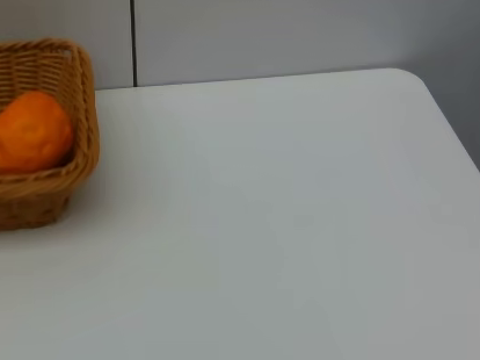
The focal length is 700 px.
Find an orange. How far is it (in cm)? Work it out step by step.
Location: (27, 137)
Endpoints: (3, 112), (53, 166)
Span in the image = sqrt((53 - 3)^2 + (166 - 112)^2) = 74 px
Physical span ≈ 5.5 cm
Distance = focal length * physical span / span in the image = 700 * 5.5 / 74 = 52.0 cm
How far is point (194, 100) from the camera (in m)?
0.68
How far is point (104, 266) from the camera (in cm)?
52.8
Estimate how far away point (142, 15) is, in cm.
64.7
